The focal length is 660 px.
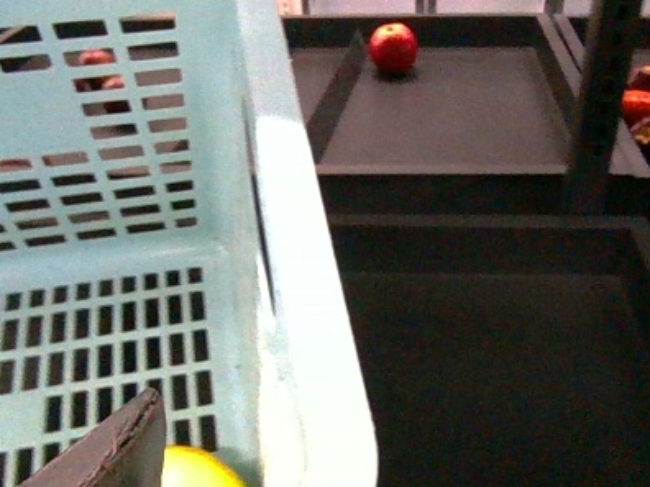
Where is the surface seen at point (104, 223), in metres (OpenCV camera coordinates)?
(-0.131, -0.011, 0.404)

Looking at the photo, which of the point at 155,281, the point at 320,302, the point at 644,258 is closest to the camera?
the point at 320,302

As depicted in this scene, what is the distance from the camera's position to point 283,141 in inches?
9.19

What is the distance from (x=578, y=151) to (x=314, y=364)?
66.2 centimetres

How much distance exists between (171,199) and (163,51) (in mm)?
94

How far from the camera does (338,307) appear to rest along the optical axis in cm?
19.4

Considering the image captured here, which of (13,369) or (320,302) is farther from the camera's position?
(13,369)

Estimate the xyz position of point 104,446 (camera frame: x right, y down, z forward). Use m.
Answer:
(-0.028, 0.026, 0.084)

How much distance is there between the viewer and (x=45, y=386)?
0.38 m

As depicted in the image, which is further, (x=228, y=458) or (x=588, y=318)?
(x=588, y=318)

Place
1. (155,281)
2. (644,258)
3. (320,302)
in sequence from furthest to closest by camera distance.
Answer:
1. (644,258)
2. (155,281)
3. (320,302)

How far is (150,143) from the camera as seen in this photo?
364 mm

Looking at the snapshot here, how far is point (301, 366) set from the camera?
0.592 feet

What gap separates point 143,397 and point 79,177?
0.31 metres

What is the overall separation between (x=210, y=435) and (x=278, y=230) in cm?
18.8

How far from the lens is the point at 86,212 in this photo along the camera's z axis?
397mm

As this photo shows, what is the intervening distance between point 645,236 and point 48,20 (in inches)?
25.40

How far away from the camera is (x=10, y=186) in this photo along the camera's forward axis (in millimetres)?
377

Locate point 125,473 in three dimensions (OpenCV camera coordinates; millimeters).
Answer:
(-26, 30, 86)

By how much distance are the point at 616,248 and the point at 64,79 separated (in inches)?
24.68

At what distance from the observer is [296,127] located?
0.24 metres

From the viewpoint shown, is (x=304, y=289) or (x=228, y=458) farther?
(x=228, y=458)

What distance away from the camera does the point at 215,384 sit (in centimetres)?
36.9
